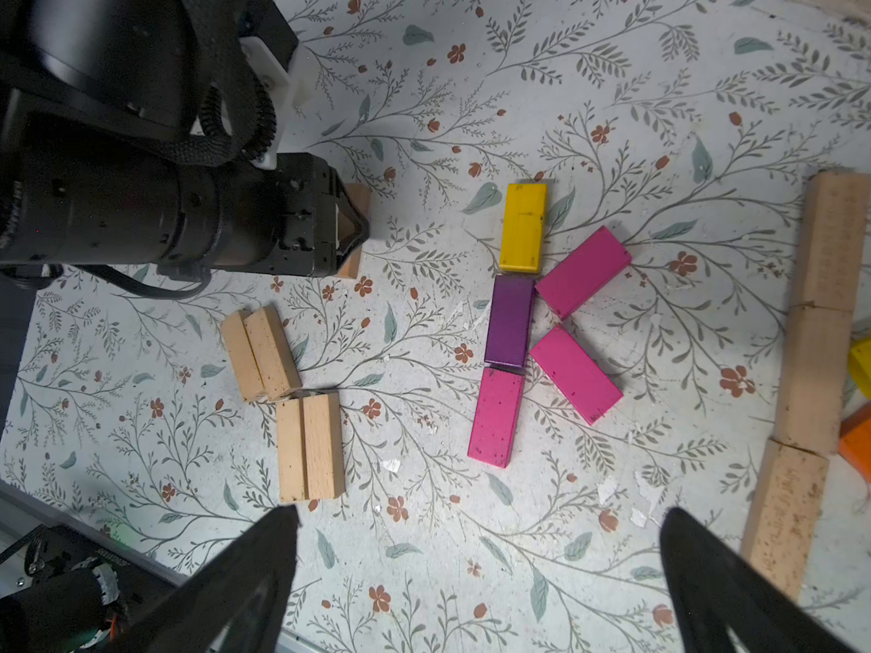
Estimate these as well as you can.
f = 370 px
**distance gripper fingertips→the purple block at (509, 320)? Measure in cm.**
Distance from the fingertips to the purple block at (509, 320): 17.5 centimetres.

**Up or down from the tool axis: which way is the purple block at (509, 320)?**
For pointing at the purple block at (509, 320), the required vertical shift in the gripper frame is down.

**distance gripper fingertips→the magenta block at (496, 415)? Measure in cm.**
Distance from the fingertips to the magenta block at (496, 415): 16.1 centimetres.

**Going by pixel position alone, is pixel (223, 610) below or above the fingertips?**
Pixel (223, 610) appears below the fingertips in the image.

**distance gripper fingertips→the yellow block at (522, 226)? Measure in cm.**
Distance from the fingertips to the yellow block at (522, 226): 20.7 centimetres.

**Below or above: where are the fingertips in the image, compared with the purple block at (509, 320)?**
The fingertips appear below the purple block at (509, 320) in the image.

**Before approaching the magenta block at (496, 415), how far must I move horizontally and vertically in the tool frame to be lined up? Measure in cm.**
Move the gripper 0.9 centimetres to the right and 8.2 centimetres down.

